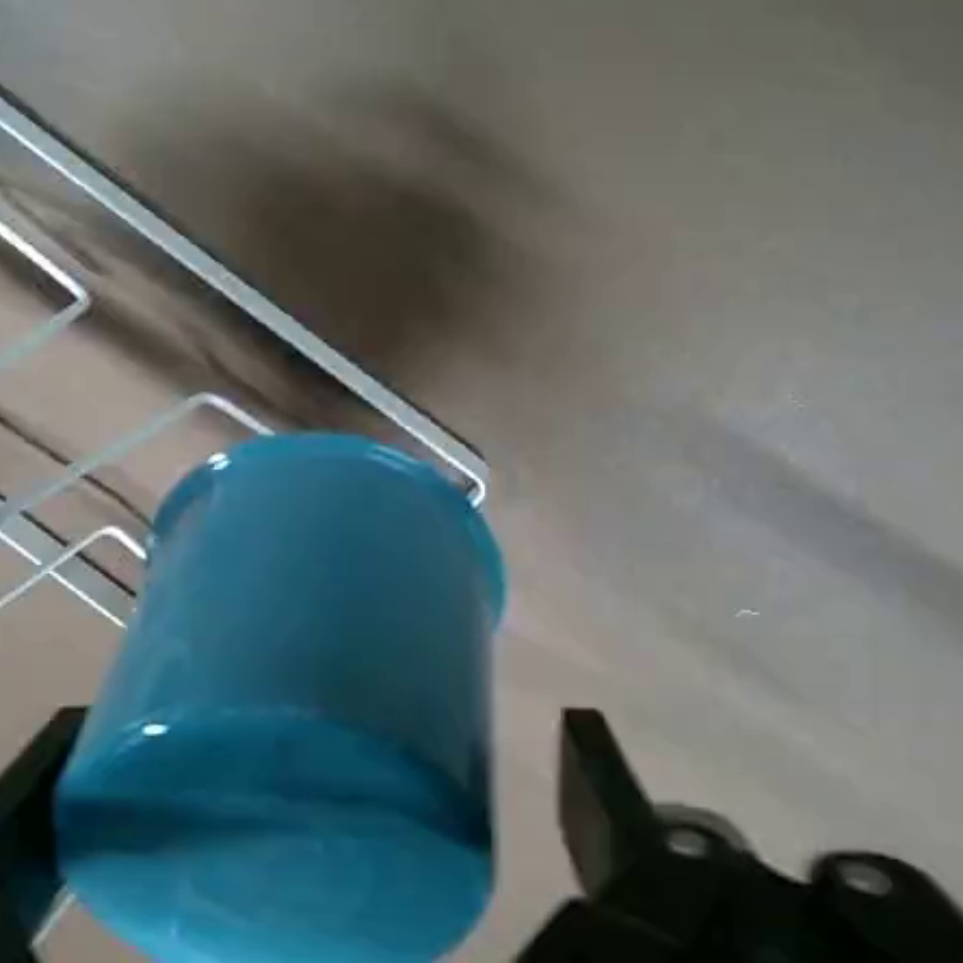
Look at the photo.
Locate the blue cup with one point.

(306, 704)

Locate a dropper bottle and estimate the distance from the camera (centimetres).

I'd need a view that shows the dropper bottle, and this one doesn't.

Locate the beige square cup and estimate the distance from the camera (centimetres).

This photo doesn't show any beige square cup.

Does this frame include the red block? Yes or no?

no

